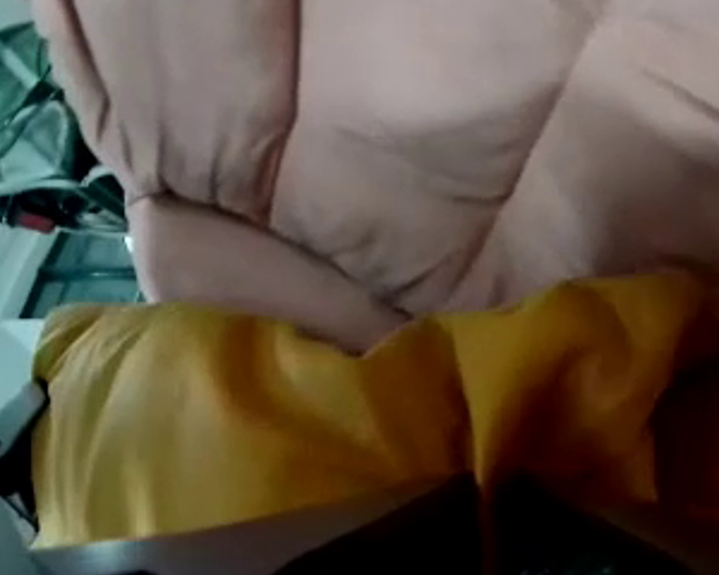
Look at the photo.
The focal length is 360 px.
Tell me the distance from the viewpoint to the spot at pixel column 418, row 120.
Approximately 7.2 inches.
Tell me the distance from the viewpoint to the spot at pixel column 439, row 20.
Approximately 5.4 inches.
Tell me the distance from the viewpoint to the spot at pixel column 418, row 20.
Approximately 5.6 inches.
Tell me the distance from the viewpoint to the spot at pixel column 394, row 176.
Approximately 8.7 inches.
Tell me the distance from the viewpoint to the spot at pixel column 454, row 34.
Approximately 5.4 inches.
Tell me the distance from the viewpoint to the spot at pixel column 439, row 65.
Approximately 6.0 inches.
